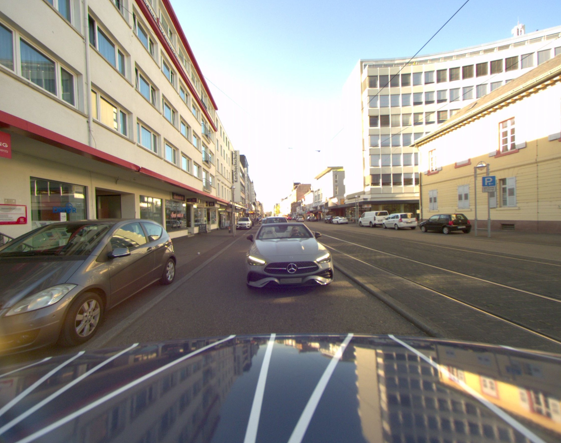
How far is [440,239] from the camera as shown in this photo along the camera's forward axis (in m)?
14.3

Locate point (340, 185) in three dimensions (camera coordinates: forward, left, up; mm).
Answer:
(57908, -14880, 8995)

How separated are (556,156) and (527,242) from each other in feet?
19.7

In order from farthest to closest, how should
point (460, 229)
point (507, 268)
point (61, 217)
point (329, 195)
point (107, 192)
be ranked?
point (329, 195), point (460, 229), point (107, 192), point (61, 217), point (507, 268)

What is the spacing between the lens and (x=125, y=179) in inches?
368

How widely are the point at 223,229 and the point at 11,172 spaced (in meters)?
24.5

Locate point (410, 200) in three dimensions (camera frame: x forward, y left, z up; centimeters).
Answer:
(3633, -2024, 335)

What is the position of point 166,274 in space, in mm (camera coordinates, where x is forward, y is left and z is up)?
(5337, 2703, -1239)

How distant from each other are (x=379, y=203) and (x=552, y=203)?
2389 centimetres

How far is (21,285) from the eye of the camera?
2635mm

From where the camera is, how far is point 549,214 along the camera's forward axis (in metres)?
14.0

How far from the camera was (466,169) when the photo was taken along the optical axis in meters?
19.4

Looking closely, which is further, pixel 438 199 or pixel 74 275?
pixel 438 199

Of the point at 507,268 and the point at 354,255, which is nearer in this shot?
the point at 507,268

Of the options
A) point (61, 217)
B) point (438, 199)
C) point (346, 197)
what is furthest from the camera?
point (346, 197)

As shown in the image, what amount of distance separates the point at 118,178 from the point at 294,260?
27.9ft

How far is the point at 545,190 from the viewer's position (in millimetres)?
14148

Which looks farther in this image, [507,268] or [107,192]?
[107,192]

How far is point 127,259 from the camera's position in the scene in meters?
3.95

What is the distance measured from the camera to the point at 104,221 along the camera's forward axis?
1144 centimetres

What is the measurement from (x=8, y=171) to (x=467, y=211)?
26.3 meters

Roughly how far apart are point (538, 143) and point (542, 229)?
17.0ft

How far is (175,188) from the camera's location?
12973 mm
